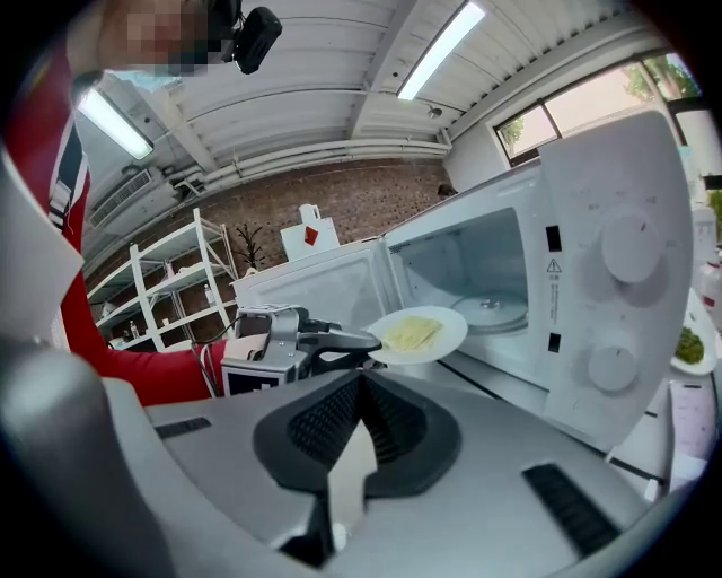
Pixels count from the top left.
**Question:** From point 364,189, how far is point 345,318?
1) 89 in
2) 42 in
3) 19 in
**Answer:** 1)

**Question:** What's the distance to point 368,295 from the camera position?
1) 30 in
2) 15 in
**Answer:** 2)

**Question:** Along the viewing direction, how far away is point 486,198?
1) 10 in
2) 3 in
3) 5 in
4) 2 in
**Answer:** 3)

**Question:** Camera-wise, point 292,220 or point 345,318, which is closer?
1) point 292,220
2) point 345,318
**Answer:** 2)

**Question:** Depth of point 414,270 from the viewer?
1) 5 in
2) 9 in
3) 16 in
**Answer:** 3)

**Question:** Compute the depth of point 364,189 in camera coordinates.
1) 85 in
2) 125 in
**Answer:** 1)

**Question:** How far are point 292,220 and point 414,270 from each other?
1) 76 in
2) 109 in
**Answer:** 1)

